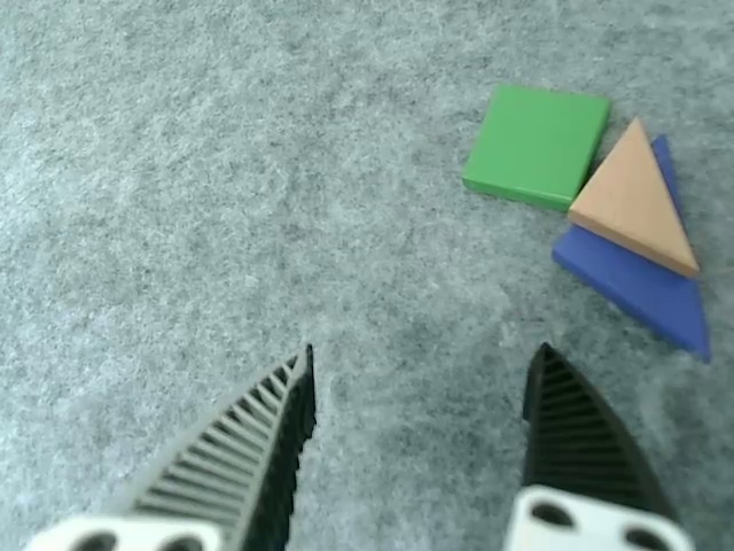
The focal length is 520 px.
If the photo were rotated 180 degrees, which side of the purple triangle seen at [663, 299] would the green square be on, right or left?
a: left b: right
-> b
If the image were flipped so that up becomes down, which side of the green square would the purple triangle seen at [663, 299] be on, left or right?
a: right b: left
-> a
